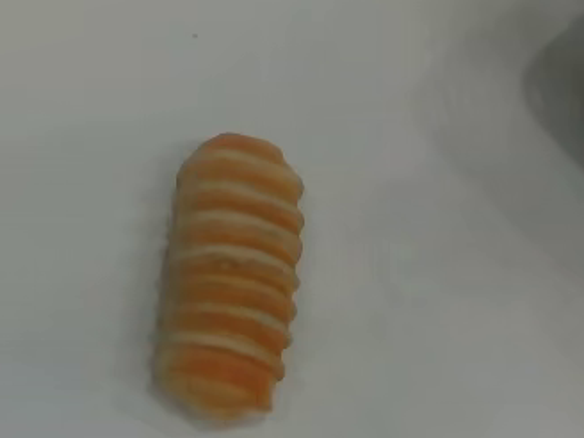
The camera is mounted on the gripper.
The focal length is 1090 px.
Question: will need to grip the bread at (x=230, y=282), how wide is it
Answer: 61mm

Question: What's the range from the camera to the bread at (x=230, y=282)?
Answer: 492mm

